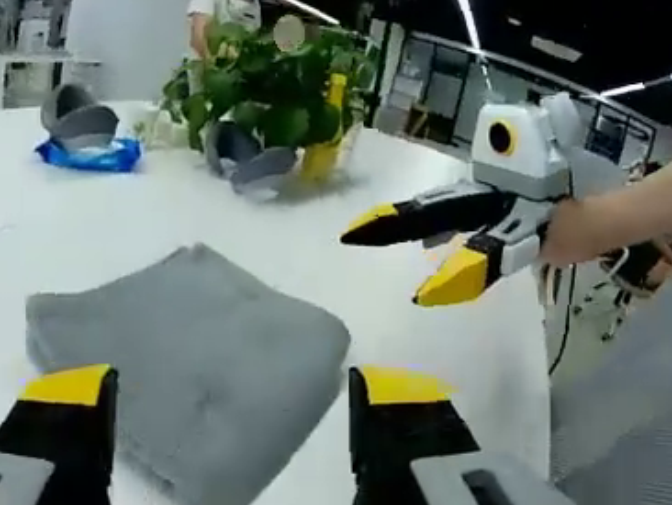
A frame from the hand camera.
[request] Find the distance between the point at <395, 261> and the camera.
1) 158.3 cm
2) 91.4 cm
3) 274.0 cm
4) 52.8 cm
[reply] 4) 52.8 cm
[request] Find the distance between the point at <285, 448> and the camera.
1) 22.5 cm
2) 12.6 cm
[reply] 1) 22.5 cm
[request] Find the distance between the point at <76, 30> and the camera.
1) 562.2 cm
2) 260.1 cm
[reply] 2) 260.1 cm
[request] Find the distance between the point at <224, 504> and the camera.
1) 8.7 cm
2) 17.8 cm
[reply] 2) 17.8 cm
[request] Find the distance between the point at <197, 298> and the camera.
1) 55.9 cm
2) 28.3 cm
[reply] 2) 28.3 cm
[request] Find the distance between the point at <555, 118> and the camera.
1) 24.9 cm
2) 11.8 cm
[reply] 1) 24.9 cm
